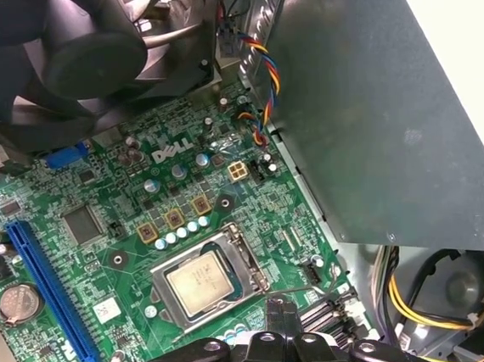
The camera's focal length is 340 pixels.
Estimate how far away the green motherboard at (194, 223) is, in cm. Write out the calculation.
True size ≈ 15.9 cm
Opposite edges: (62, 282), (294, 179)
Size in the image = √((294 − 62)² + (282 − 179)²) = 254 px
Distance = focal length × true size ÷ size in the image = 340 × 15.9 ÷ 254 = 21.3 cm
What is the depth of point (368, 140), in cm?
14.6
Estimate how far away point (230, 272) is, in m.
0.21
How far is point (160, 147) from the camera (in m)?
0.22
